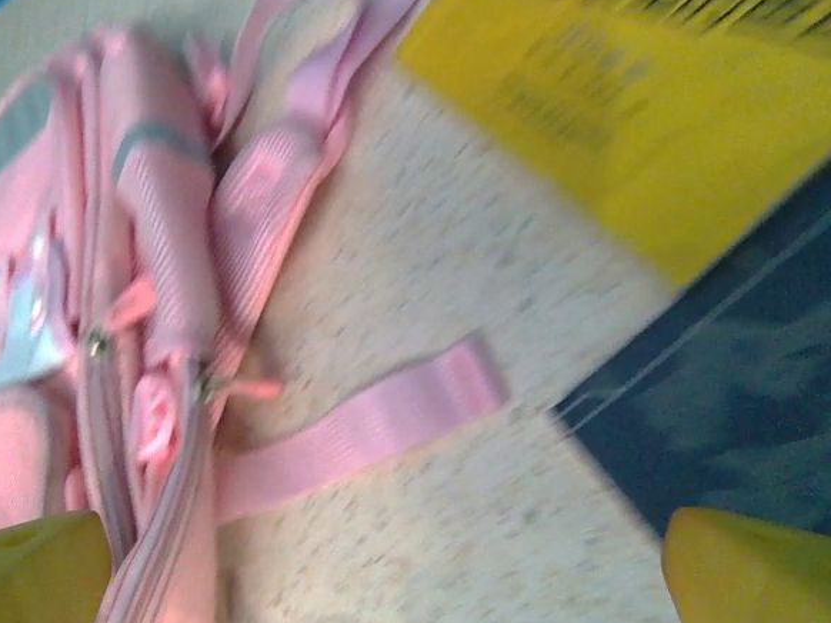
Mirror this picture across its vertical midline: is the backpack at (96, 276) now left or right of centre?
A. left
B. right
B
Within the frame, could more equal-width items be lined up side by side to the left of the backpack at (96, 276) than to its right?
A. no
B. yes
A
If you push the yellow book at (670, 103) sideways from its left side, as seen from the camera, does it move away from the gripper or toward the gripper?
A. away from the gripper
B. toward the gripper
A
